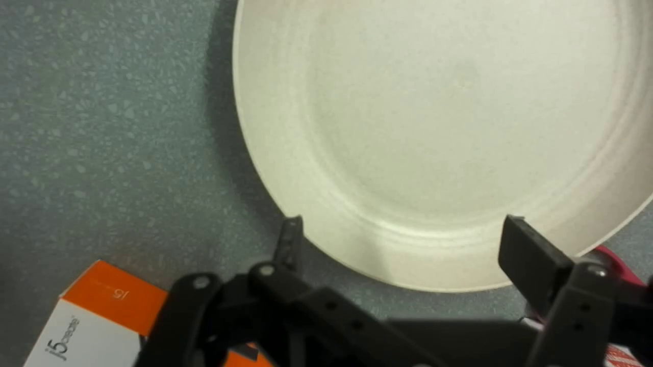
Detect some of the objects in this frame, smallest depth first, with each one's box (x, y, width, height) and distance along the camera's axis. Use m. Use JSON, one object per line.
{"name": "orange and white box", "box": [24, 260, 247, 107], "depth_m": 0.212}
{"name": "beige plate", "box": [234, 0, 419, 292], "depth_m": 0.223}

